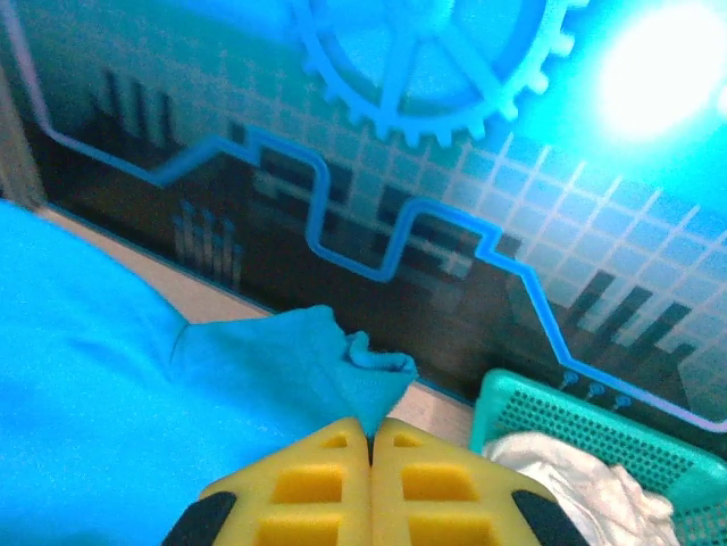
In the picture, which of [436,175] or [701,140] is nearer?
[701,140]

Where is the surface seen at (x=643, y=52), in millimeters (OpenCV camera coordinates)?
(231, -187, 366)

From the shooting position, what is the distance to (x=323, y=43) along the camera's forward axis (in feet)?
1.51

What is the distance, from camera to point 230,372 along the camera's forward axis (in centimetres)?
15.3

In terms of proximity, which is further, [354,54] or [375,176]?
[375,176]

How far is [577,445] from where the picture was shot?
2.040ft

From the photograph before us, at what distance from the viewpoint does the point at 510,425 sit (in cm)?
63.3

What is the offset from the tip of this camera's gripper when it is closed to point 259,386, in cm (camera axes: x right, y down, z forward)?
(-3.7, 0.2, 5.6)

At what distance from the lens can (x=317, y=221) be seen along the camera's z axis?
1.986ft

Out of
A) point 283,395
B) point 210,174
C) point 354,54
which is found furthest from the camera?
point 210,174

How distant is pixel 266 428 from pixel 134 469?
54 millimetres

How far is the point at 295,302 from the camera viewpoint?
28.37 inches

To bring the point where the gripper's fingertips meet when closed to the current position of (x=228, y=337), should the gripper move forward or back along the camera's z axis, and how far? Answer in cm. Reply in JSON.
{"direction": "forward", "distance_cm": 6.5}

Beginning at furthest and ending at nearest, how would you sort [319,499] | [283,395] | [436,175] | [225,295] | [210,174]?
1. [225,295]
2. [210,174]
3. [436,175]
4. [283,395]
5. [319,499]

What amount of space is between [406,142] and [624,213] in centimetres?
23.7

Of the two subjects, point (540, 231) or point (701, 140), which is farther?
point (540, 231)

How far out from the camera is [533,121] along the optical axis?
43.0 centimetres

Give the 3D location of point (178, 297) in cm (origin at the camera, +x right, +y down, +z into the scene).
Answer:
(-29.8, 3.2, 71.0)

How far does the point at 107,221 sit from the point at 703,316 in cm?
89.0

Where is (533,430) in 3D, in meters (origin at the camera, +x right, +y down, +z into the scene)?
(0.238, 0.217, 0.627)

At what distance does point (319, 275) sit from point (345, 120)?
0.798 feet

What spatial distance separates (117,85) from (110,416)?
585 millimetres

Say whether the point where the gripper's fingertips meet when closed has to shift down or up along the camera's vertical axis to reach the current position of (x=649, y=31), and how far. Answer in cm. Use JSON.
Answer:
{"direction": "up", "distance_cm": 23.4}

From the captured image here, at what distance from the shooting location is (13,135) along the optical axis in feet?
2.36

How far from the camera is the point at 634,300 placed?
1.638 ft

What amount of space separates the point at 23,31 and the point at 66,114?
0.11 metres

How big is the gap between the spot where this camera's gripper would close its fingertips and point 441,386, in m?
0.64
